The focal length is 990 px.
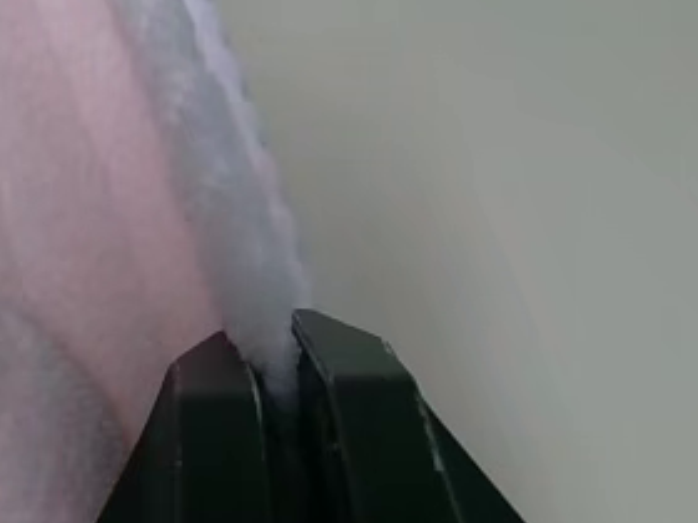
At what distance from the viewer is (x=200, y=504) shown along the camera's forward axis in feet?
0.212

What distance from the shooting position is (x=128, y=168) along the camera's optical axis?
0.104 metres

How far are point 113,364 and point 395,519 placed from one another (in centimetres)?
4.0

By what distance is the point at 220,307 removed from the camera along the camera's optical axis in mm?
97

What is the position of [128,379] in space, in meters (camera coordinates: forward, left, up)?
(0.095, 0.022, -0.012)

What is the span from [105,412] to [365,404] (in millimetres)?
31

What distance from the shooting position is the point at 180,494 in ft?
0.214

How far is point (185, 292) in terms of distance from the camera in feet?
0.326

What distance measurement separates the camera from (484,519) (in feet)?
0.225

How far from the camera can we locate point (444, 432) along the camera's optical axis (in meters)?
0.074

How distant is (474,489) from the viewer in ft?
0.231

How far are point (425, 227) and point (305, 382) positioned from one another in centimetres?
8.8

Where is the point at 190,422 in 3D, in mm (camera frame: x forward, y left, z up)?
(71, 11, -12)

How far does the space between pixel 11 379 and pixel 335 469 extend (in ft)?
0.122

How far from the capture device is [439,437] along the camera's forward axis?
0.241ft

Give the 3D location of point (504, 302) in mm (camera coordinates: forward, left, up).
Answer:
(174, -26, -7)

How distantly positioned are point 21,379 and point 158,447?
2.6cm
